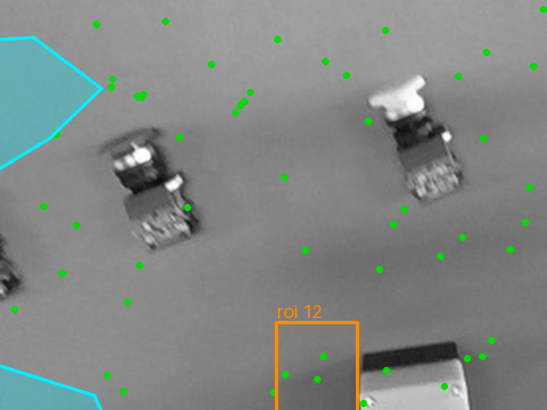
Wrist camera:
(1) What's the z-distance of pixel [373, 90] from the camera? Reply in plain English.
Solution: It's 51.8 centimetres away.
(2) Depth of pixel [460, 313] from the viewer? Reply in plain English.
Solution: Pixel [460, 313] sits about 55.0 centimetres away.
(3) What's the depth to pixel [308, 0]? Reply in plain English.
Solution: About 50.9 centimetres.
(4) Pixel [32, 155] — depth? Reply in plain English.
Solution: About 56.4 centimetres from the camera.
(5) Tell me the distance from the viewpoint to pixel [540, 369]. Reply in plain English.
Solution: I'd estimate 55.3 centimetres.
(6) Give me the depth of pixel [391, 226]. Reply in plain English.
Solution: About 54.1 centimetres from the camera.
